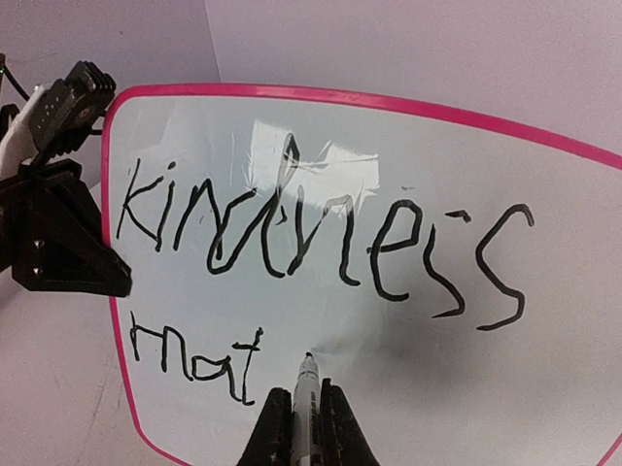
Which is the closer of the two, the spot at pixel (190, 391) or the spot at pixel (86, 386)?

The spot at pixel (190, 391).

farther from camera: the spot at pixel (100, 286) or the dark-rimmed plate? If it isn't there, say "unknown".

unknown

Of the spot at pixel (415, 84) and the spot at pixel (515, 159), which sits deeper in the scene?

The spot at pixel (415, 84).

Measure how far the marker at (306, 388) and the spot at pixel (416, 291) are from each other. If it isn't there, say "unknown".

Roughly 7.0 cm.

